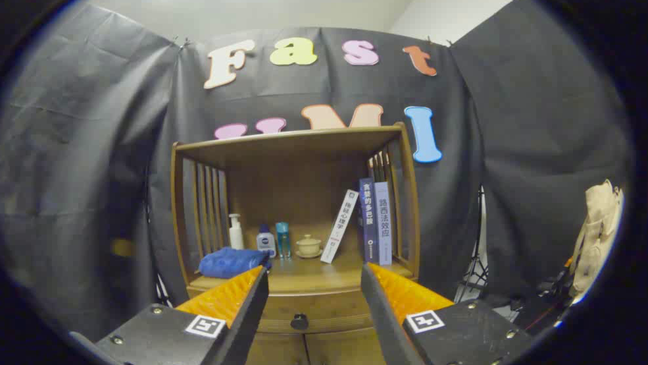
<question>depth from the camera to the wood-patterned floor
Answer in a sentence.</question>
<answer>The camera can't see the wood-patterned floor from here.</answer>
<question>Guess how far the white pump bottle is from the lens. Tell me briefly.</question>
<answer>Estimated at 66.4 centimetres.</answer>
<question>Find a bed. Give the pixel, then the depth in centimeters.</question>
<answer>This image doesn't seem to have a bed in it.</answer>
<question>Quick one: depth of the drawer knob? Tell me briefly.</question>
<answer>33.2 centimetres or so.</answer>
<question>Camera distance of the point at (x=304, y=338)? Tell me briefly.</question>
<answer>Close to 35.4 centimetres.</answer>
